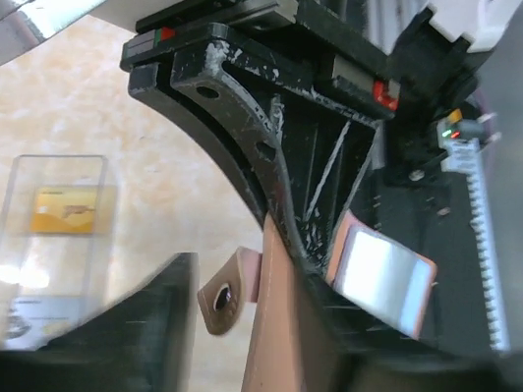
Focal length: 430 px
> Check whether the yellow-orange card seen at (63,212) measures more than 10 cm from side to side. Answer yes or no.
No.
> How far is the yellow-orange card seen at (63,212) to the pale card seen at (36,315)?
11.7 cm.
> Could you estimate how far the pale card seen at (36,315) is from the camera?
43.4 cm.
